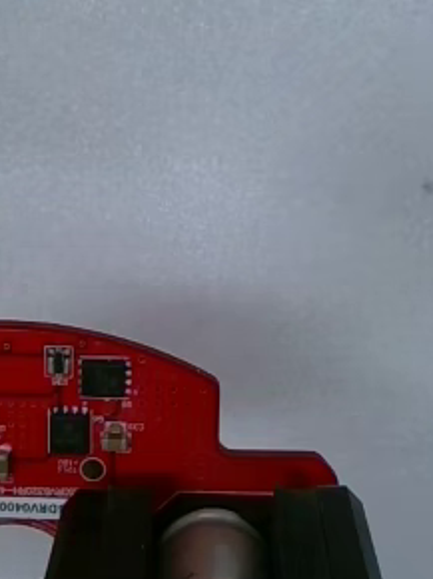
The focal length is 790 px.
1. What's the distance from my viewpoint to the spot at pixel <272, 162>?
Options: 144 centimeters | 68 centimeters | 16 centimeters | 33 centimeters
16 centimeters
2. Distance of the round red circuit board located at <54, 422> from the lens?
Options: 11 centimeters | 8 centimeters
11 centimeters
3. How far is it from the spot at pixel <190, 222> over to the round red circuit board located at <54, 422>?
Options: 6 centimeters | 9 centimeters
6 centimeters
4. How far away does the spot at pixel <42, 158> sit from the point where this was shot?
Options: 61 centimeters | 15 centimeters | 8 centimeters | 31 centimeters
15 centimeters
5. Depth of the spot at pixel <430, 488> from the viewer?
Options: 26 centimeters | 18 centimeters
18 centimeters
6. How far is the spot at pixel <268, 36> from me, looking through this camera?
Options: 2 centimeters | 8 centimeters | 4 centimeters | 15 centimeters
15 centimeters
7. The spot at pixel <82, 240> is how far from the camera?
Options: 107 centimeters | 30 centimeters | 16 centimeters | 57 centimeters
16 centimeters
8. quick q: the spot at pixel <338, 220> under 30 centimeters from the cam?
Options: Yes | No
Yes
